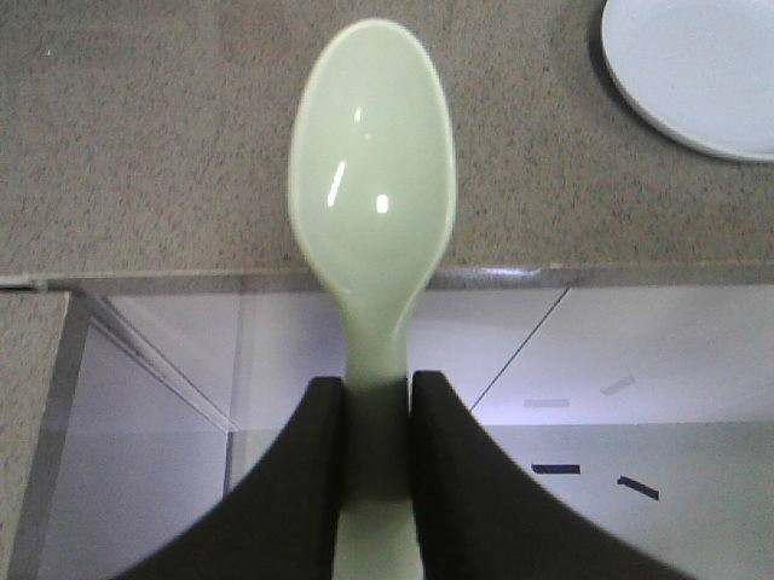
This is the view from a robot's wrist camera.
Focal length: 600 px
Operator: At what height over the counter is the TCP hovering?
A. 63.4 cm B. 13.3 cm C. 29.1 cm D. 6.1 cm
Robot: C
